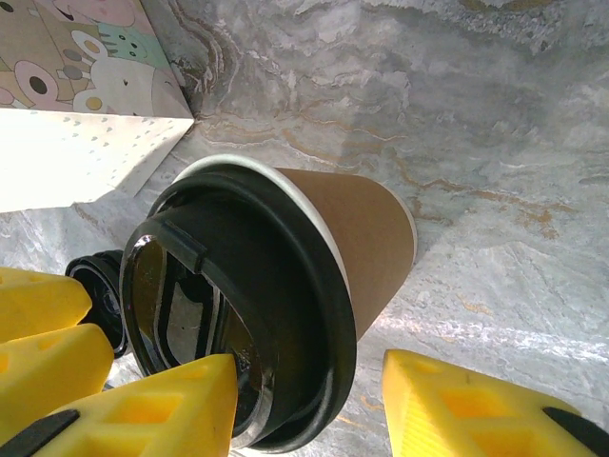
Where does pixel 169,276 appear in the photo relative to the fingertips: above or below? In the photo, pixel 169,276 is above the fingertips.
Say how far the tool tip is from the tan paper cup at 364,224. The fingertips are 5.2 cm from the tan paper cup at 364,224.
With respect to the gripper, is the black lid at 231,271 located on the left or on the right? Left, that's it.
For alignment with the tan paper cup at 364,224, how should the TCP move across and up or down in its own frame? Aligning the claw with the tan paper cup at 364,224 in the gripper's own frame takes 1.9 cm right and 2.0 cm up.
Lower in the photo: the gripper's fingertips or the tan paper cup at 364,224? In the photo, the gripper's fingertips appear lower than the tan paper cup at 364,224.
